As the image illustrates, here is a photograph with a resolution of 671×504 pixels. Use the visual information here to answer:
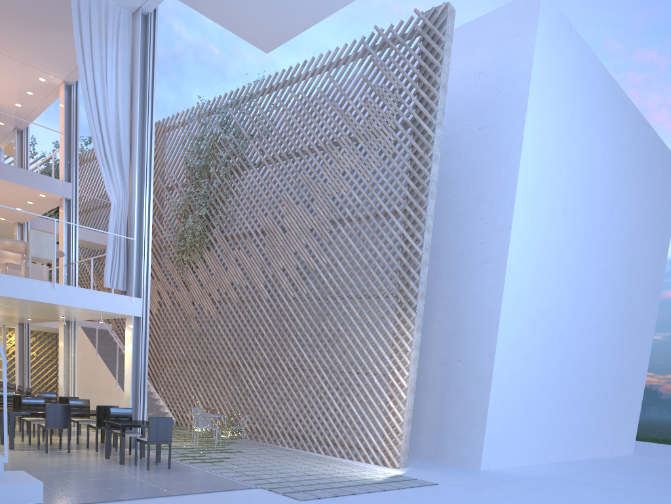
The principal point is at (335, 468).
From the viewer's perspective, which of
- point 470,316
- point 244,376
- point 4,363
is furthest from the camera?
point 244,376

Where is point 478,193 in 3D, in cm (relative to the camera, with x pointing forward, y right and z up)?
(566, 150, 288)

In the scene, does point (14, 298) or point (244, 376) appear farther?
point (244, 376)

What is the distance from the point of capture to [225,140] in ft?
21.9

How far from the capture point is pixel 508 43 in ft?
17.6

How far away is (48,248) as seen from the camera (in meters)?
4.48

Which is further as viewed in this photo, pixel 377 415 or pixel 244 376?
pixel 244 376

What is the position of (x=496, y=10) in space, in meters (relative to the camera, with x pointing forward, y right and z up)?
(5.42, 1.62, 4.61)

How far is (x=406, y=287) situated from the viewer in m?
5.23

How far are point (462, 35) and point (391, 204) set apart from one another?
2.26m

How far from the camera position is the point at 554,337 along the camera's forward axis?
648cm

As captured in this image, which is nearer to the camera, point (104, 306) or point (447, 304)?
point (104, 306)

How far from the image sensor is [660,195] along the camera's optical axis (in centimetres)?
810

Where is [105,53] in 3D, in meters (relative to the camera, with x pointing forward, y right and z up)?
(4.51, -1.92, 3.47)

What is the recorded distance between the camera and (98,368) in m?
7.82

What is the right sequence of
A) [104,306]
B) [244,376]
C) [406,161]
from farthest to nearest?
[244,376] → [406,161] → [104,306]

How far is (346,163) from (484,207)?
150 centimetres

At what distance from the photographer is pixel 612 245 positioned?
7.19 metres

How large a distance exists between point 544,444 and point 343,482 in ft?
11.8

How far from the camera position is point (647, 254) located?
812 cm

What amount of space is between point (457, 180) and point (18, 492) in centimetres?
533

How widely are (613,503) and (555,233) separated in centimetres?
331

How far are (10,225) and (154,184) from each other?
2.08 m
